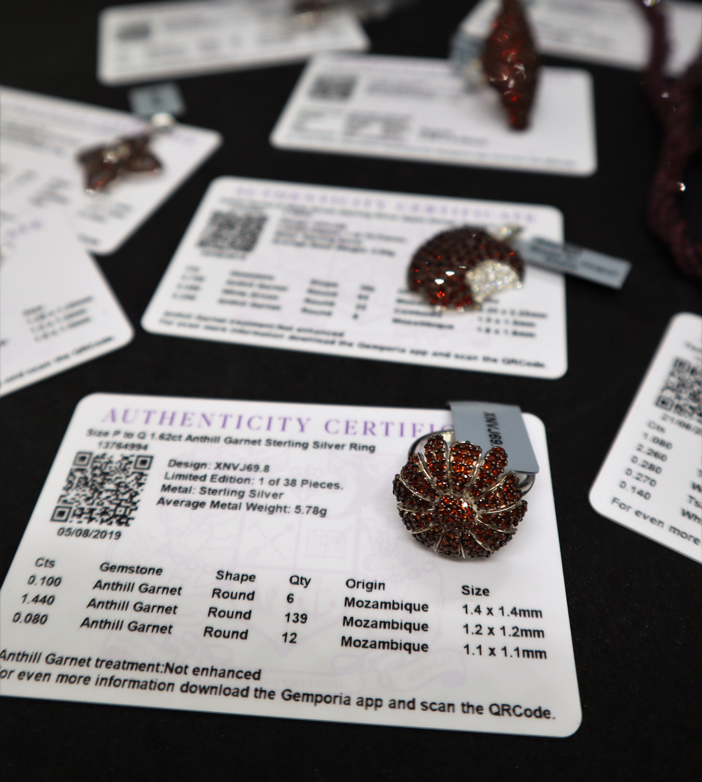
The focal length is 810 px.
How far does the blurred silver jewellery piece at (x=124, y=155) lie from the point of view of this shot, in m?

0.190 m

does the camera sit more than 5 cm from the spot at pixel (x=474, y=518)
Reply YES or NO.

YES

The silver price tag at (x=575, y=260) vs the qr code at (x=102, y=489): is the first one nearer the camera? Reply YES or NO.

NO

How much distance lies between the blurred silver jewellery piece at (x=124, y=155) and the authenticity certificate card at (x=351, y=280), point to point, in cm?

6.6 cm

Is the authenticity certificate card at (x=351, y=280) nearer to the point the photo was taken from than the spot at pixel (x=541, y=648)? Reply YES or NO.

NO

